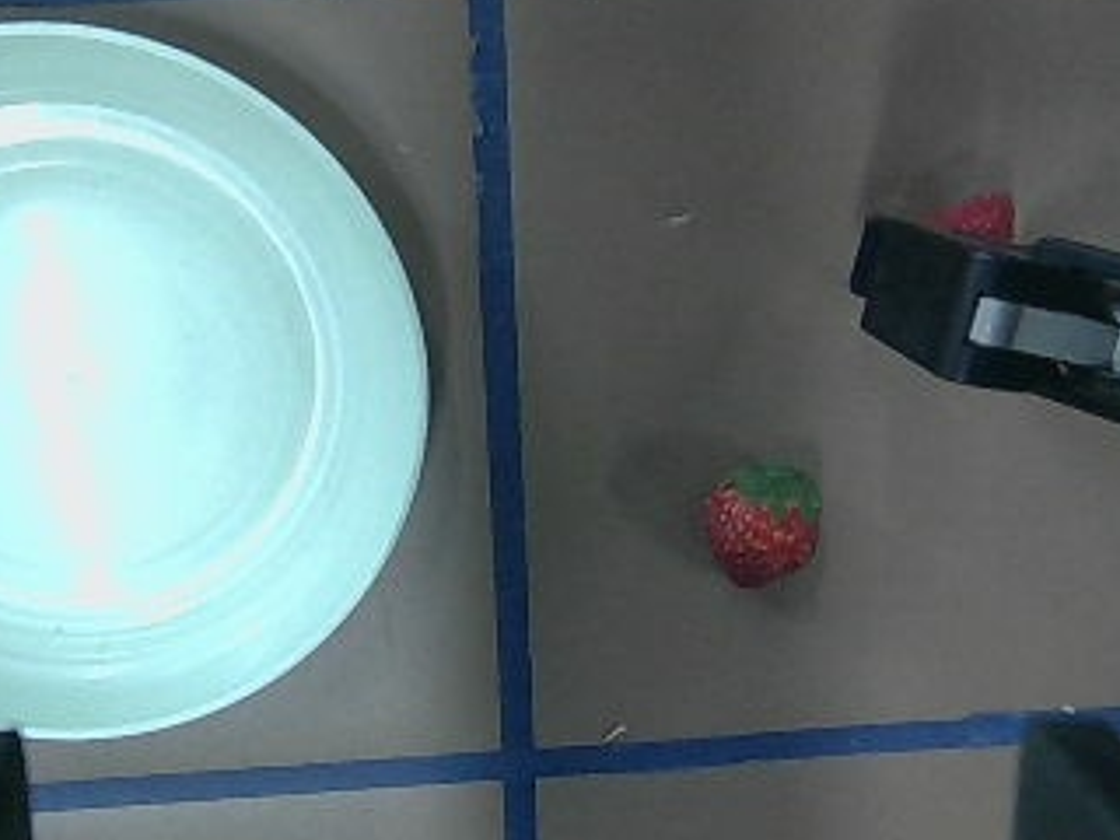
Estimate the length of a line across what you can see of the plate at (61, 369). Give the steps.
Actual size ≈ 19.6 cm
Opposite edges: (54, 26), (54, 736)
Size in pixels = 736 − 26 = 710 px
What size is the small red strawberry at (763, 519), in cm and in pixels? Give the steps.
Actual size ≈ 3.3 cm
Opposite edges: (763, 467), (763, 586)
Size in pixels = 586 − 467 = 119 px
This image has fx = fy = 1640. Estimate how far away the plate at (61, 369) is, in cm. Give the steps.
Depth = focal length × actual size / size in pixels = 1640 × 19.6 / 710 = 45.3 cm
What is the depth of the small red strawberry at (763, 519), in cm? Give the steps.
Depth = focal length × actual size / size in pixels = 1640 × 3.3 / 119 = 45.5 cm
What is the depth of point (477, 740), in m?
0.493
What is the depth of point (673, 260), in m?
0.455
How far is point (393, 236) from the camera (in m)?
0.451
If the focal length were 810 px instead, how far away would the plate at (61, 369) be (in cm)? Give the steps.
Depth = focal length × actual size / size in pixels = 810 × 19.6 / 710 = 22.4 cm
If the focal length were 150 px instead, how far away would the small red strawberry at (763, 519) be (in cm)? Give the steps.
Depth = focal length × actual size / size in pixels = 150 × 3.3 / 119 = 4.2 cm
